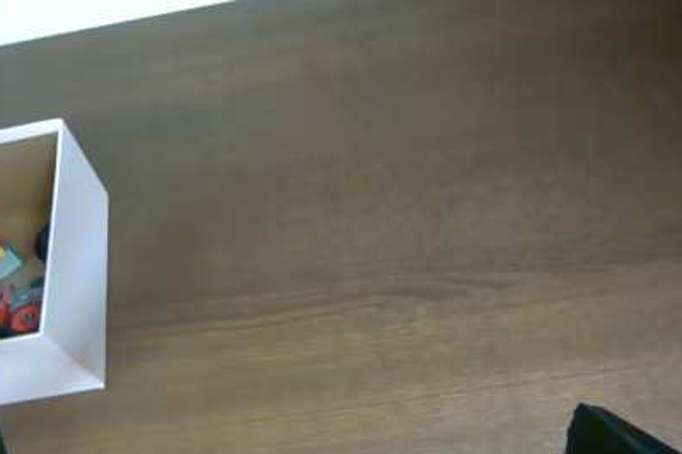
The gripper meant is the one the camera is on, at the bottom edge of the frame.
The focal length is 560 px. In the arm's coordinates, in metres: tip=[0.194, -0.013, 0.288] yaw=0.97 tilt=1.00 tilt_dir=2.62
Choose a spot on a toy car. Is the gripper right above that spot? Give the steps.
Toy car: at (5, 316)
Spot straight below the gripper: below the picture
Error right in the picture: about -0.229 m
Error up in the picture: about 0.145 m
Picture right, in the arm's axes = (cos(yaw), sin(yaw)) = (cos(0.97), sin(0.97)) = (0.565, 0.825)
Picture up, in the arm's axes = (-sin(yaw), cos(yaw)) = (-0.825, 0.565)
Move = error right * picture right + error up * picture up = -0.229 * (0.565, 0.825) + 0.145 * (-0.825, 0.565) = (-0.249, -0.107) m
New position = tip + move = (0.194, -0.013) + (-0.249, -0.107) = (-0.055, -0.120) m
Length of the move = sqrt((-0.249)^2 + (-0.107)^2) = 0.271 m
Lined up (within 0.02 m)? 0.271 >= 0.02, so no
